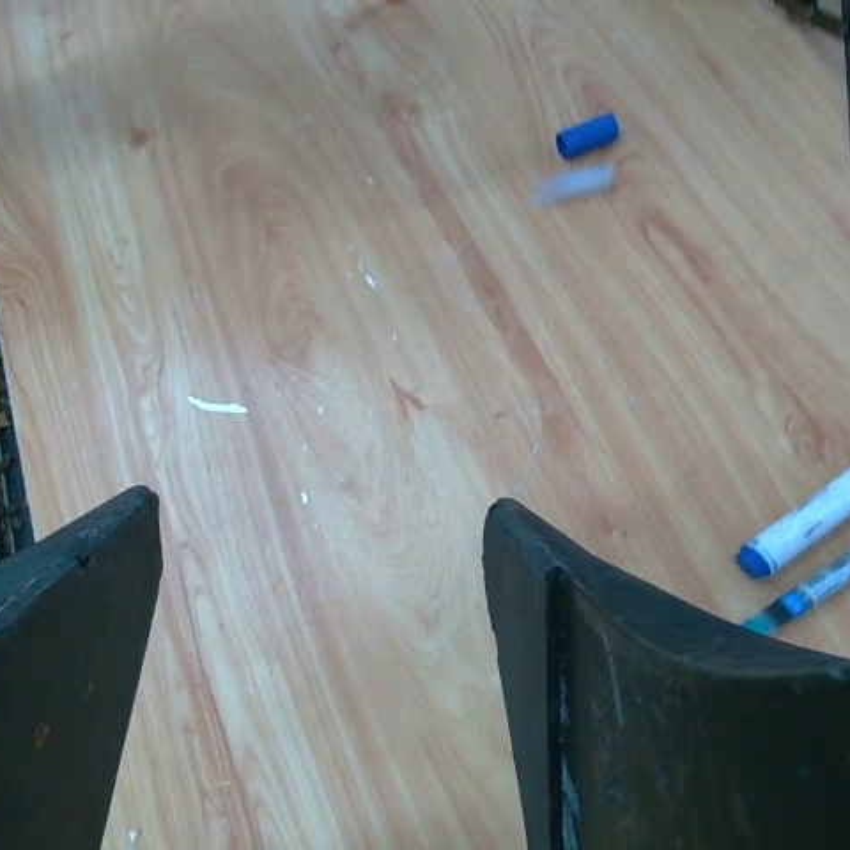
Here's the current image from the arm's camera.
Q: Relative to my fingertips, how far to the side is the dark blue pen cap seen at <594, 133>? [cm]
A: Right: 13.8 centimeters
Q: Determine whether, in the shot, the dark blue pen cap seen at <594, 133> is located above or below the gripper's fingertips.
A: Above
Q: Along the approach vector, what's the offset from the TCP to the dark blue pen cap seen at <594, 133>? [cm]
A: ~30.4 centimeters
